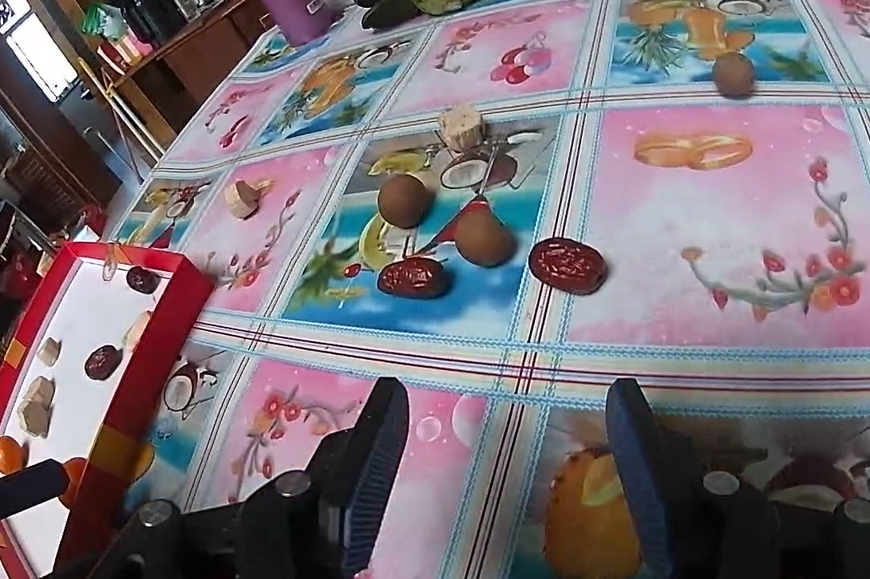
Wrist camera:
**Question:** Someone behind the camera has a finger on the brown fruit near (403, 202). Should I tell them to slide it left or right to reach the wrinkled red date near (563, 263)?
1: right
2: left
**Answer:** 1

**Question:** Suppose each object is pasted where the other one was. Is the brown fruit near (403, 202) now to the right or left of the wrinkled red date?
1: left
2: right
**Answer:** 2

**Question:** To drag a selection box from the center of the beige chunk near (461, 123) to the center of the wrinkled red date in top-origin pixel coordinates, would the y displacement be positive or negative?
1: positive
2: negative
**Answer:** 1

